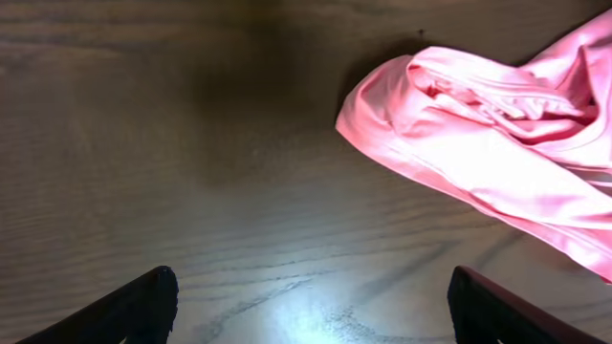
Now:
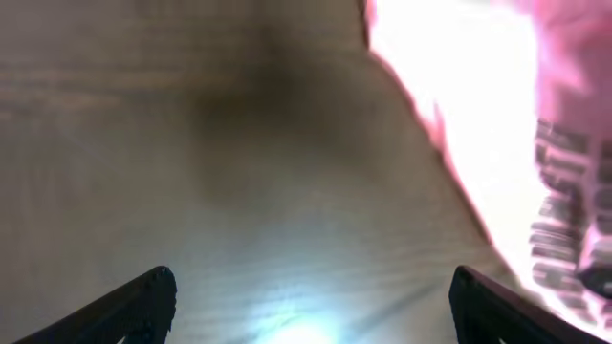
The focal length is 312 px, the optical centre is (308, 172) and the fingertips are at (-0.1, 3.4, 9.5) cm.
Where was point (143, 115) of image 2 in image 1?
[143, 74]
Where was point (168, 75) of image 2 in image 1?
[167, 29]
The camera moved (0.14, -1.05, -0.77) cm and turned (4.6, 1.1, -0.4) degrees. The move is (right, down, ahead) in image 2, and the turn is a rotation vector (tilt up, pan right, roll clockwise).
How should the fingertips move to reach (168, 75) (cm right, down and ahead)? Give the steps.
In image 1: (167, 29)
Lens distortion: small
Without the rotation = (167, 29) rotated by (-4.6, -1.1, 0.4) degrees = (165, 56)
Disparity in y = 56 - 75 = -19 px
Pixels from centre = 56 - 172 = -116 px
Depth = (focal length × move down - pixels from centre × move ahead) / disparity = (312 × (-1.05) - (-116) × (-0.77)) / (-19) = (-327.6 - 89.32) / (-19) = -416.92 / (-19) = 21.9 cm
Right of the camera = (x - centre x) × depth / focal length = (168 - 308) × 21.9 / 312 = -9.8 cm
Down from the camera = (y - centre y) × depth / focal length = (75 - 172) × 21.9 / 312 = -6.8 cm
From the fingertips = (right, down, depth) - fingertips = (-9.8, -6.8, 21.9) - (-0.1, 3.4, 9.5) = (-9.7, -10.2, 12.4) cm
Is that point where the fingertips would close? no
